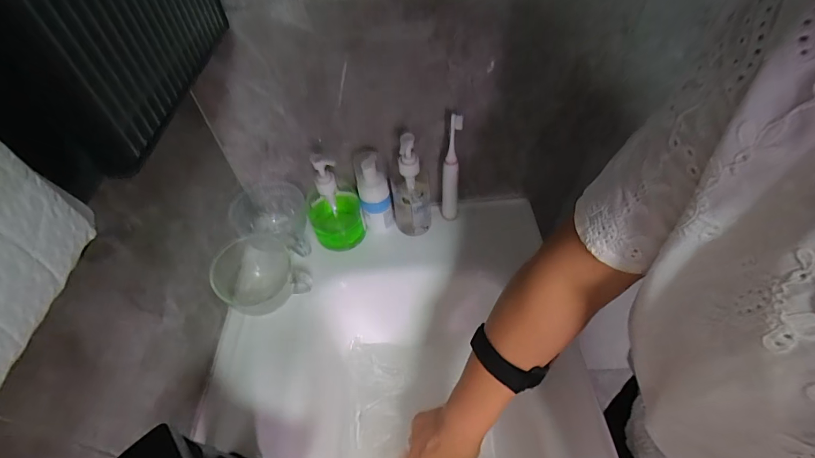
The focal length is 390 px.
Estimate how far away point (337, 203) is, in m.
0.557
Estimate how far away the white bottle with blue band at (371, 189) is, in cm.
60.8
